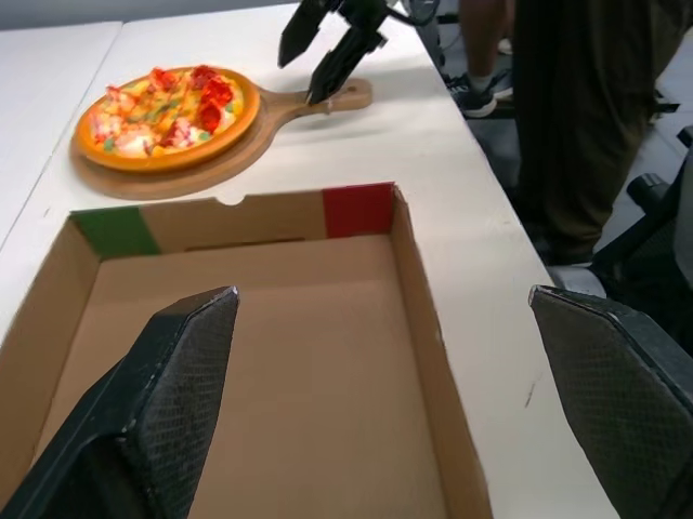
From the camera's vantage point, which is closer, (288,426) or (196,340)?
(196,340)

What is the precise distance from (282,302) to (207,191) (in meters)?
0.135

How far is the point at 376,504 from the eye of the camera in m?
0.202

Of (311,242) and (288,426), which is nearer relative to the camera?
(288,426)

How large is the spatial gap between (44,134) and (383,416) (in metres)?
0.425

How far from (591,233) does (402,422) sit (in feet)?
2.864

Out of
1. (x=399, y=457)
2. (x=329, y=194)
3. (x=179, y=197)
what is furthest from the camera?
(x=179, y=197)

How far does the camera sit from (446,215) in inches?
12.75

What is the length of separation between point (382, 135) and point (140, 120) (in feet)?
0.712

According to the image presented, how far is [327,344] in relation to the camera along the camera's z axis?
0.256 m

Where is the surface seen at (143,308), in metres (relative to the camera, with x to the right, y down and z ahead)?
(-0.135, 0.031, 0.281)

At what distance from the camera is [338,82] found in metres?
0.393

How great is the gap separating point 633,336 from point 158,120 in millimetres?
391

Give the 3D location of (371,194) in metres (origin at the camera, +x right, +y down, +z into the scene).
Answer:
(0.016, -0.044, 0.283)

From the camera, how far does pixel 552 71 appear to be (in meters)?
0.850

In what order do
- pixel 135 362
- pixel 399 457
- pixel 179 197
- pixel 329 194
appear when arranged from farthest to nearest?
pixel 179 197 → pixel 329 194 → pixel 399 457 → pixel 135 362

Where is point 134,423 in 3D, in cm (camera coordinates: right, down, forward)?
(-2.8, 2.1, 5.5)

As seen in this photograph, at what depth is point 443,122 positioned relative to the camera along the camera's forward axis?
0.402m

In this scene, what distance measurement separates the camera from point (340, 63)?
381 millimetres

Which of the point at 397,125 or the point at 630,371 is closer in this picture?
the point at 630,371

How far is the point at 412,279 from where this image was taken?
0.836ft

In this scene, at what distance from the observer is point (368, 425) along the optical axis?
0.225 m

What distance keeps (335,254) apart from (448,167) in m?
0.135
